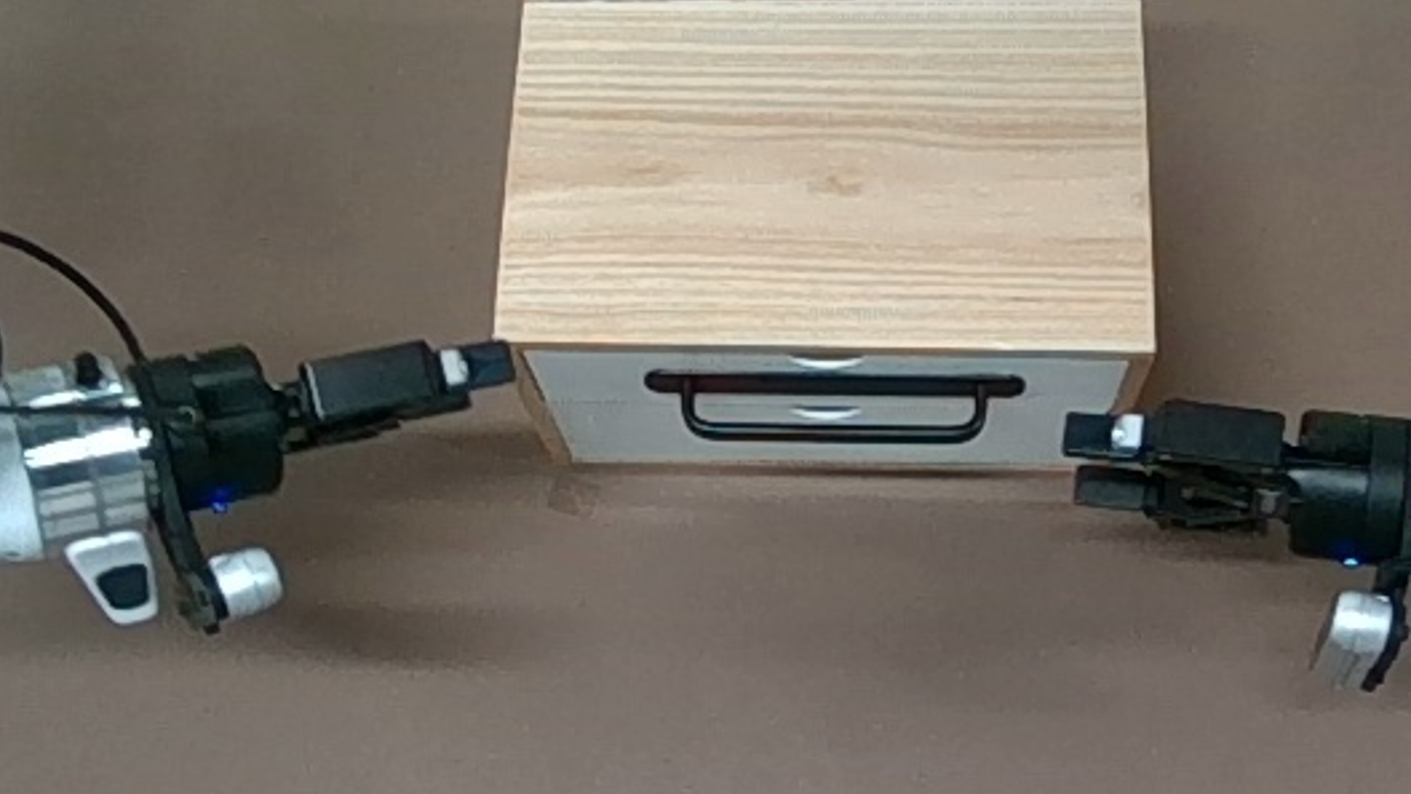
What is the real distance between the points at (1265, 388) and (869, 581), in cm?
28.9
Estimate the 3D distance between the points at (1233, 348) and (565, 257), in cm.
46.1
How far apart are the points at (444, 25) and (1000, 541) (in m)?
0.54
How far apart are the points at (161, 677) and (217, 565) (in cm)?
32.6
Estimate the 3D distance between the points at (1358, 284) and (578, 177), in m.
0.53
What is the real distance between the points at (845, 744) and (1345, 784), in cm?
30.2
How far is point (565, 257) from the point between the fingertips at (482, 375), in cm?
7.8
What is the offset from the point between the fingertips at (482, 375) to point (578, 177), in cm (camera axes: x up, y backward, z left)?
10.9, -3.8, -4.4
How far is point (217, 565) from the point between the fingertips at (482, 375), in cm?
17.7
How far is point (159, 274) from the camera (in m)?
1.16
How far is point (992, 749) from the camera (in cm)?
105.8
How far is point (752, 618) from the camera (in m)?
1.09
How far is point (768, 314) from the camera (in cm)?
91.6
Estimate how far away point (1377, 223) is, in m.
1.17
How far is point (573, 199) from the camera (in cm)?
93.7
